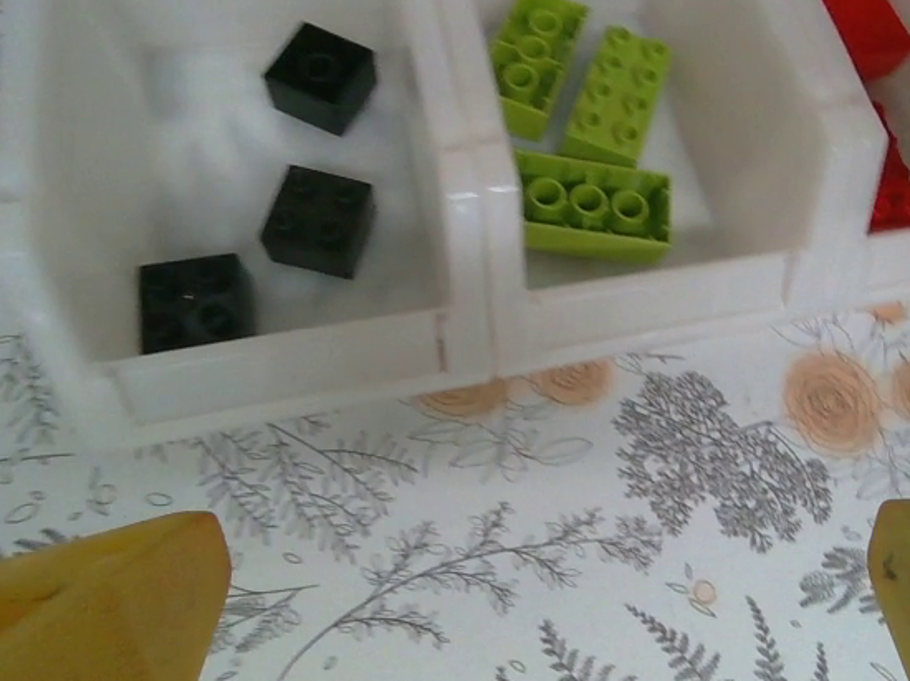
Q1. Does nudging the red lego seen at [877, 38] toward the left edge of the picture mean closing in on the lime green brick seen at [608, 128] sideways?
1) no
2) yes
A1. 2)

Q2. Moving from the lime green brick seen at [608, 128] to the red lego seen at [877, 38], does the horizontal pixel coordinate increase?
1) yes
2) no
A2. 1)

